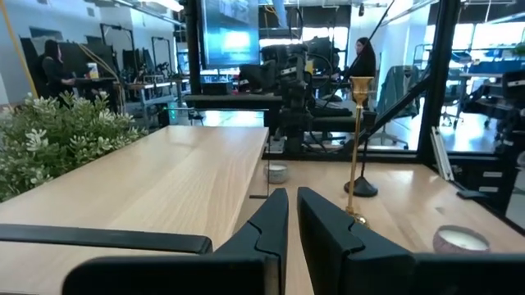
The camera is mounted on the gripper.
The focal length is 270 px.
Would the horizontal pixel coordinate of the centre be larger than that of the gold cup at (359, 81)? no
If the white candle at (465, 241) were moved to the other side of the gold cup, which way would it travel in the picture, right or left? left
If this photo were flipped upside down, would the white candle appear above the gold cup? yes
If a printer prints this photo starting from its bottom edge, which of the gold cup or the white candle gets printed first? the white candle
Of the two upright gridlines in a rule-of-thirds overlay, which one, right or left, is more distant from the white candle? left
